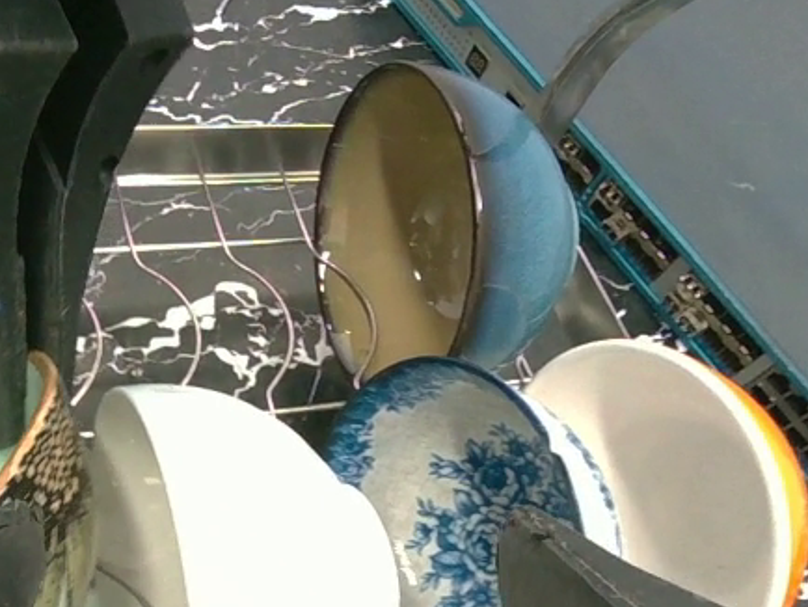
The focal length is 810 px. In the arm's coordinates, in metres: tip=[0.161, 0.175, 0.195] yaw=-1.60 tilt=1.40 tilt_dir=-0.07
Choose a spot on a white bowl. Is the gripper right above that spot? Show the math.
White bowl: pixel (250, 594)
Spot straight below the gripper: (248, 572)
Error right in the image ~ 0.001 m
Error up in the image ~ -0.004 m
Image right, in the arm's axes = (cos(yaw), sin(yaw)) = (cos(-1.60), sin(-1.60)) = (-0.029, -1.000)
Image up, in the arm's axes = (-sin(yaw), cos(yaw)) = (1.000, -0.029)
Move = error right * image right + error up * image up = 0.001 * (-0.029, -1.000) + (-0.004) * (1.000, -0.029) = (-0.004, -0.001) m
New position = tip + move = (0.161, 0.175) + (-0.004, -0.001) = (0.157, 0.174) m
Distance to move = sqrt((-0.004)**2 + (-0.001)**2) = 0.004 m
Lined up (within 0.02 m)? 0.004 < 0.02, so yes
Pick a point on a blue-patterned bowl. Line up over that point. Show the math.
Blue-patterned bowl: pixel (442, 445)
Spot straight below the gripper: (248, 572)
Error right in the image ~ 0.079 m
Error up in the image ~ 0.078 m
Image right, in the arm's axes = (cos(yaw), sin(yaw)) = (cos(-1.60), sin(-1.60)) = (-0.029, -1.000)
Image up, in the arm's axes = (-sin(yaw), cos(yaw)) = (1.000, -0.029)
Move = error right * image right + error up * image up = 0.079 * (-0.029, -1.000) + 0.078 * (1.000, -0.029) = (0.076, -0.081) m
New position = tip + move = (0.161, 0.175) + (0.076, -0.081) = (0.237, 0.094) m
Distance to move = sqrt(0.076**2 + (-0.081)**2) = 0.111 m
Lined up already (within 0.02 m)? 0.111 >= 0.02, so no
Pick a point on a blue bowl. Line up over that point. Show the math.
Blue bowl: pixel (447, 226)
Spot straight below the gripper: (248, 572)
Error right in the image ~ 0.090 m
Error up in the image ~ 0.181 m
Image right, in the arm's axes = (cos(yaw), sin(yaw)) = (cos(-1.60), sin(-1.60)) = (-0.029, -1.000)
Image up, in the arm's axes = (-sin(yaw), cos(yaw)) = (1.000, -0.029)
Move = error right * image right + error up * image up = 0.090 * (-0.029, -1.000) + 0.181 * (1.000, -0.029) = (0.178, -0.095) m
New position = tip + move = (0.161, 0.175) + (0.178, -0.095) = (0.339, 0.080) m
Distance to move = sqrt(0.178**2 + (-0.095)**2) = 0.202 m
Lined up already (within 0.02 m)? 0.202 >= 0.02, so no
